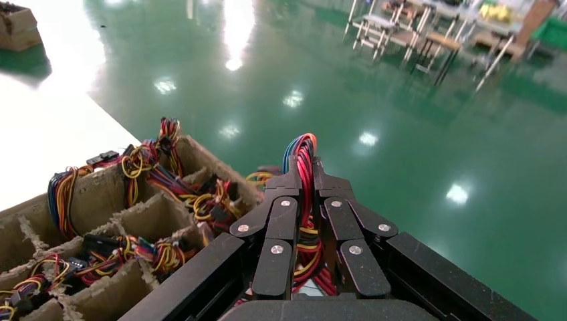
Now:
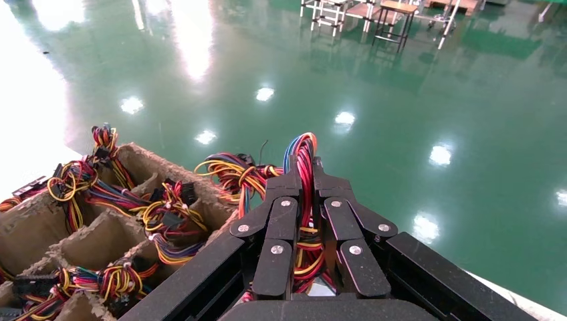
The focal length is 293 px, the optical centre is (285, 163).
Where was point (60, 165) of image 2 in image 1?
[131, 146]
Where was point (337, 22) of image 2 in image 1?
[379, 45]
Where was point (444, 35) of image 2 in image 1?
[484, 76]
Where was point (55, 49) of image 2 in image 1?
[110, 24]
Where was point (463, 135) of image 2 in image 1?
[484, 176]
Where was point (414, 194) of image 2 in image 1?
[425, 228]
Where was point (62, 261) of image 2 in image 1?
[121, 229]
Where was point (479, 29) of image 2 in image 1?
[522, 77]
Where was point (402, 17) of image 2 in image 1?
[445, 51]
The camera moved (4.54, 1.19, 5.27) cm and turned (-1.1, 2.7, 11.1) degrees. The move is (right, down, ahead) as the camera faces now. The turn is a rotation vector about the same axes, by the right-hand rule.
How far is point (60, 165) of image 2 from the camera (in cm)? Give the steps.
In image 1: (131, 146)
Lens distortion: small
Without the rotation = (131, 146) rotated by (1.1, -2.7, -11.1) degrees = (112, 172)
Shift in x = 112 − 60 = 52 px
Pixels from centre = 112 − 285 = -173 px
Depth = (focal length × move right − pixels from centre × move ahead) ÷ shift = (293 × 4.54 − (-173) × 5.27) ÷ 52 = (1330.22 − (-911.71)) ÷ 52 = 2241.93 ÷ 52 = 43.1 cm
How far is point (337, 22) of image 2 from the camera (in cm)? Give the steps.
In image 1: (379, 45)
Lens distortion: small
Without the rotation = (379, 45) rotated by (1.1, -2.7, -11.1) degrees = (340, 25)
Shift in x = 340 − 337 = 3 px, too small to triangulate
Depth ≈ 410.0 cm
